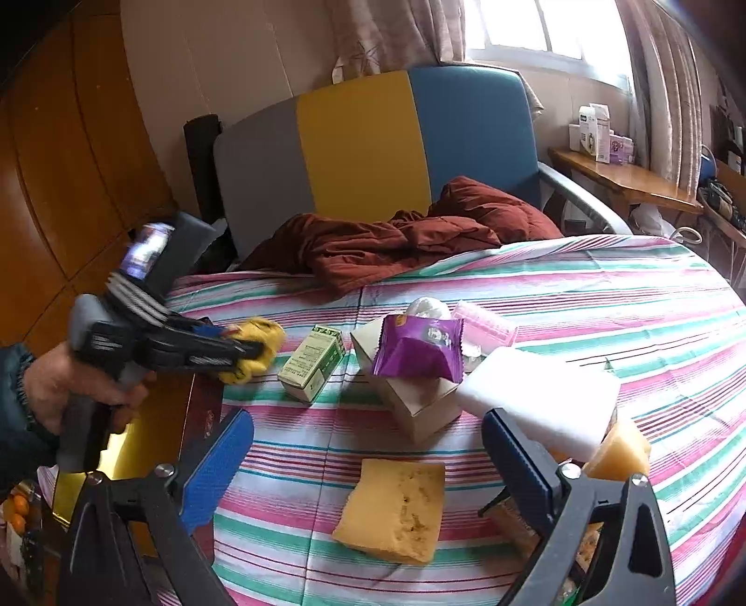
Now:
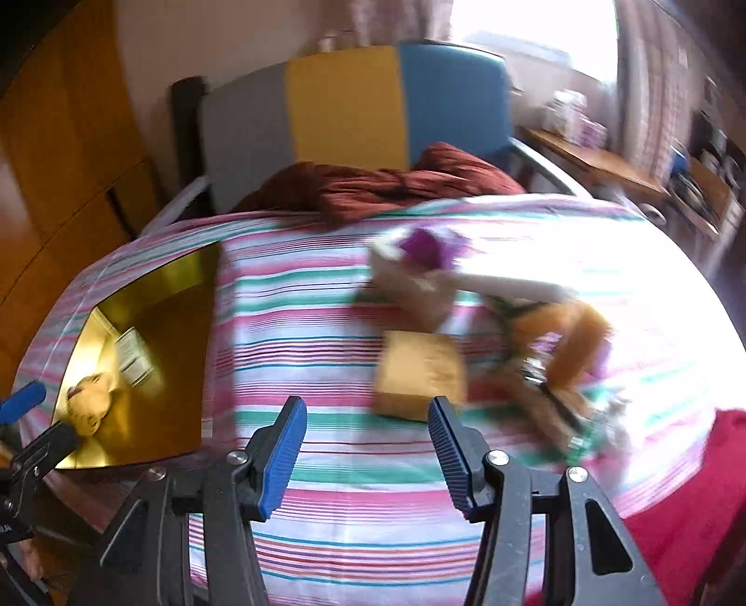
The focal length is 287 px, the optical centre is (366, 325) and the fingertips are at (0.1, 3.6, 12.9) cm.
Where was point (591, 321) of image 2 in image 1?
[618, 455]
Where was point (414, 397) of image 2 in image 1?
[376, 550]
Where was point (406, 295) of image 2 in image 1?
[394, 405]
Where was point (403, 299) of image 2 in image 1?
[392, 406]
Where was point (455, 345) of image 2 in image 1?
[450, 471]
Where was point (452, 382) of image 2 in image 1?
[426, 535]
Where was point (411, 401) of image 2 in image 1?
[374, 551]
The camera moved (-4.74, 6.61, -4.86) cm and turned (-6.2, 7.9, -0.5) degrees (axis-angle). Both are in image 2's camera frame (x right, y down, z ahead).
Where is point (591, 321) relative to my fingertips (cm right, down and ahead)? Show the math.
In image 1: (618, 455)
Lens distortion: too large to triangulate
Depth ≈ 16.2 cm
Right of the camera ≈ 16.4 cm
Down from the camera ≈ -0.3 cm
From the fingertips = (right, down, depth) - fingertips = (16.4, -0.3, 16.2) - (0.1, 3.6, 12.9) = (16.3, -3.9, 3.3) cm
Between the fingers? no
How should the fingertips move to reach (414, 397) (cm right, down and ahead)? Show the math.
In image 1: (376, 550)
Lens distortion: too large to triangulate
Depth ≈ 19.1 cm
Right of the camera ≈ 3.3 cm
Down from the camera ≈ 5.0 cm
From the fingertips = (right, down, depth) - fingertips = (3.3, 5.0, 19.1) - (0.1, 3.6, 12.9) = (3.2, 1.4, 6.2) cm
Between the fingers? no
